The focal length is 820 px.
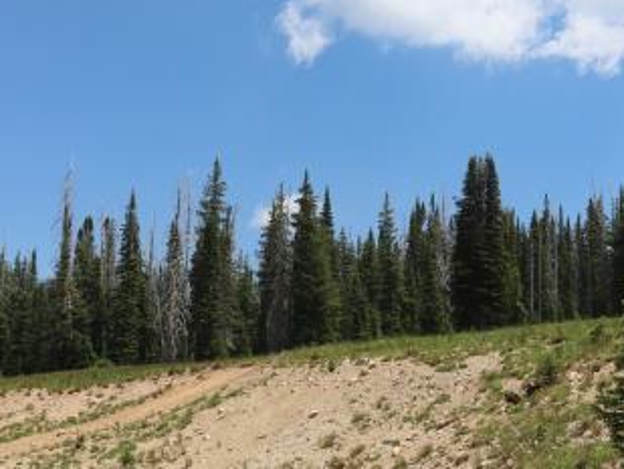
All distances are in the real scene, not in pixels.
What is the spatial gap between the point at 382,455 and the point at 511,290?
50236 millimetres

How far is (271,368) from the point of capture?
3430 cm

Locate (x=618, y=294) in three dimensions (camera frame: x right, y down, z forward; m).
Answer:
(29.15, 5.75, 76.52)

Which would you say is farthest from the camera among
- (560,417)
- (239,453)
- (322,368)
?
(322,368)

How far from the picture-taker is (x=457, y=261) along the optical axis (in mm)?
69841

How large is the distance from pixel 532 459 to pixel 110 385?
2868cm

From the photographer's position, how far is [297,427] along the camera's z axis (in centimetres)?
2644

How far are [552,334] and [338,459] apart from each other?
7.87 meters

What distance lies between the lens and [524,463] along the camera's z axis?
16.4 m

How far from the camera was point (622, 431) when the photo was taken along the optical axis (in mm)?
12784

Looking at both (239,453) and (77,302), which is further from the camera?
(77,302)

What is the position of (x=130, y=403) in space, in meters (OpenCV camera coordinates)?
(-8.14, 7.67, 37.09)

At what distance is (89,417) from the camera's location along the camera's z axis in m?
36.2

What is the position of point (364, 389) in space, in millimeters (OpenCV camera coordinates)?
(1791, 5249, 27392)

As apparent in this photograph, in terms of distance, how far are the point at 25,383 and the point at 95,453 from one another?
1700 centimetres

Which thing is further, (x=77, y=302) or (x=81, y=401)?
(x=77, y=302)

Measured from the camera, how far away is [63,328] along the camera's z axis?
76000 millimetres

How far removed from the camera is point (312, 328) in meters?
72.3

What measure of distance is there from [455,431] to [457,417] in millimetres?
878

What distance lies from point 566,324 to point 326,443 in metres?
9.18

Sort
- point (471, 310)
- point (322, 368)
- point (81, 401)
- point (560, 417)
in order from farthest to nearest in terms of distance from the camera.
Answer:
point (471, 310) > point (81, 401) > point (322, 368) > point (560, 417)

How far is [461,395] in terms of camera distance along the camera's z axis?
76.7ft
